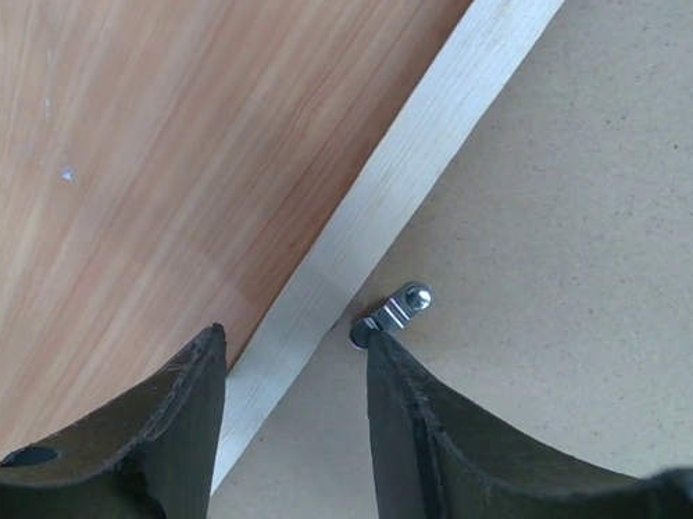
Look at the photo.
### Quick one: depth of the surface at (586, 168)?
14.4 centimetres

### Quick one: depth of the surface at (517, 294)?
15.6 centimetres

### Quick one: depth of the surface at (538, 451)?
8.0 centimetres

